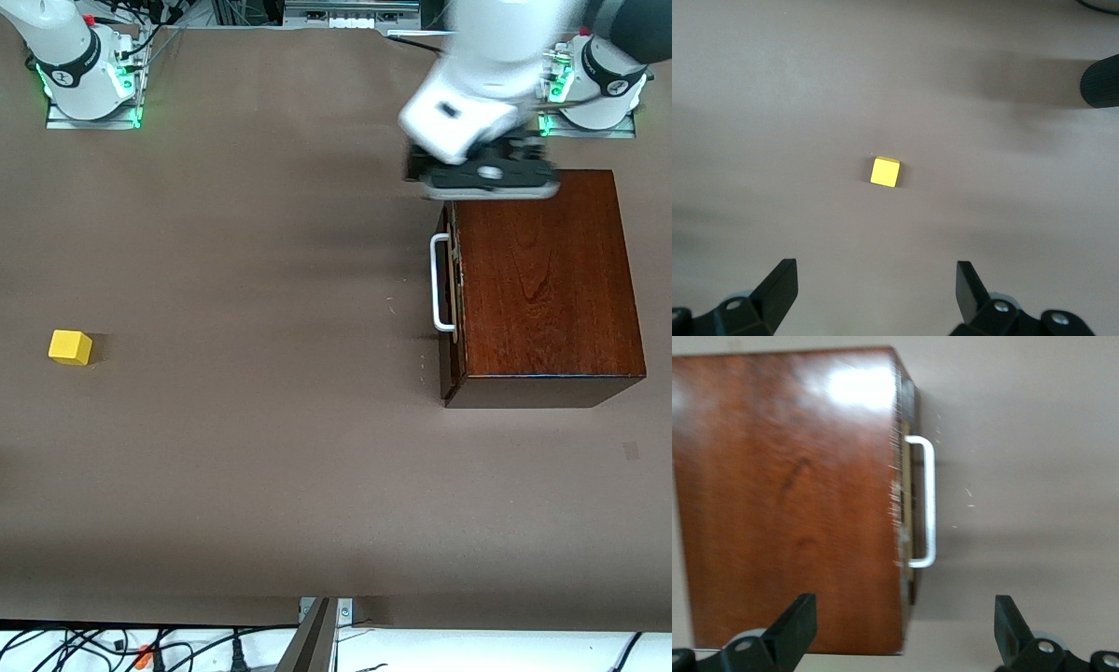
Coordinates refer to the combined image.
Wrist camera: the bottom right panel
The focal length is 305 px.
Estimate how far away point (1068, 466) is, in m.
0.513
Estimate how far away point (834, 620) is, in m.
0.350
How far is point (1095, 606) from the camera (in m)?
0.540
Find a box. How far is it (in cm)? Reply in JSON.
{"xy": [789, 491], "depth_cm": 33.4}
